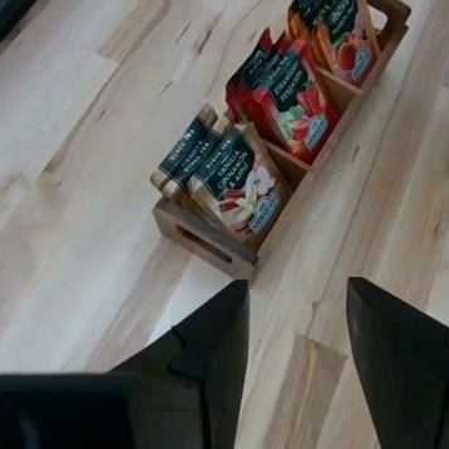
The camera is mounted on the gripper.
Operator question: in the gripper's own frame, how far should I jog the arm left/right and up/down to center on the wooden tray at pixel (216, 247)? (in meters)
0.039 m left / 0.038 m down
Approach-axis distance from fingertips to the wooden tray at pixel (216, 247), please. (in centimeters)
12.7 cm
